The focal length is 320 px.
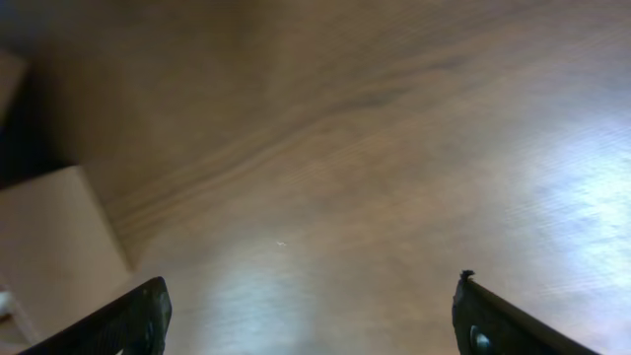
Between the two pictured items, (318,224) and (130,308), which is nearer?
(130,308)

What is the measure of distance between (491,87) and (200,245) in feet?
0.914

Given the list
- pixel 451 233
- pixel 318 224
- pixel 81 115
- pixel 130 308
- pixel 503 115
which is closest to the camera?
pixel 130 308

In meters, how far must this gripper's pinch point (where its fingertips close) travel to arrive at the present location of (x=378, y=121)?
0.157

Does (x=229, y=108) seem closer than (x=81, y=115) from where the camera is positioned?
Yes

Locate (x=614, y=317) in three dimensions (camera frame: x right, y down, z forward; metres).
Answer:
(0.222, 0.103, 0.234)

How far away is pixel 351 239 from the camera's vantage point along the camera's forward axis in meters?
0.267

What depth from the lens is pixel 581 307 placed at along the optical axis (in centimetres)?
23.8

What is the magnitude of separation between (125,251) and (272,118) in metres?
0.238

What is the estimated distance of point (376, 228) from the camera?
257 mm

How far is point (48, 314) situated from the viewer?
27.7cm

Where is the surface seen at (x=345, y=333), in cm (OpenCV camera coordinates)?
(3.2, 15.2, 30.9)

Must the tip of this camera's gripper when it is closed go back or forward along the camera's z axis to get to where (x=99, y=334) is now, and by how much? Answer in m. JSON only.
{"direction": "back", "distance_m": 0.030}

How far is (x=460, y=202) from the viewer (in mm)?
232

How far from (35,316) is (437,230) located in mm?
339

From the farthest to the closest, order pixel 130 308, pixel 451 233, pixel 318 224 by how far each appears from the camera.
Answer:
pixel 318 224, pixel 451 233, pixel 130 308

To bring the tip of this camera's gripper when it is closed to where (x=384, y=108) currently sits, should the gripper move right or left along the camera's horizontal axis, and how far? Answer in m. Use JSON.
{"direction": "right", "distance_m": 0.050}

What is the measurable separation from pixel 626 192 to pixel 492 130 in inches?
3.61

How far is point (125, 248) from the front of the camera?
345mm

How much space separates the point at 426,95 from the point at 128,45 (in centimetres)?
23.2

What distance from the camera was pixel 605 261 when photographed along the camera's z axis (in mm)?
221

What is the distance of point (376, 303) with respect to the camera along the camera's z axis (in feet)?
0.936

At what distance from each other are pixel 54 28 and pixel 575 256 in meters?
0.444

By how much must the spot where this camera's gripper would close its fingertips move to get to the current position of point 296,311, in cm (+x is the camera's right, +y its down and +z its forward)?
(-1.6, 9.8, 21.9)

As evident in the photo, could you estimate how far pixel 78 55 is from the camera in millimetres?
269

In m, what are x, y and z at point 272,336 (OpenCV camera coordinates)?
(-0.042, 0.169, 0.337)

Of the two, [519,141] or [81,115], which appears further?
[81,115]
